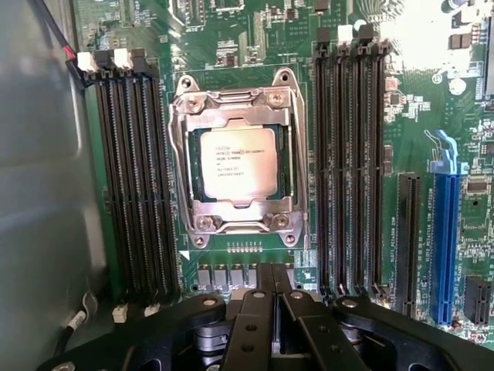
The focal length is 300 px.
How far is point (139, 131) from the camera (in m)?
0.18
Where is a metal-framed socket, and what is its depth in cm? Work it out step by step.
Location: (238, 220)
Edges: (176, 162), (306, 157)
Size in pixels = sqrt((306 - 176)**2 + (162 - 157)**2) = 130 px
Physical size ~ 7.5 cm
Depth = focal length * physical size / size in pixels = 300 * 7.5 / 130 = 17.3 cm
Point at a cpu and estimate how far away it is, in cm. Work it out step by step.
Location: (237, 165)
Edges: (201, 169), (276, 163)
Size in pixels = sqrt((276 - 201)**2 + (169 - 163)**2) = 75 px
Physical size ~ 4.3 cm
Depth = focal length * physical size / size in pixels = 300 * 4.3 / 75 = 17.2 cm
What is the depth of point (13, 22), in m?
0.14
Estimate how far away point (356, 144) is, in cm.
16.9
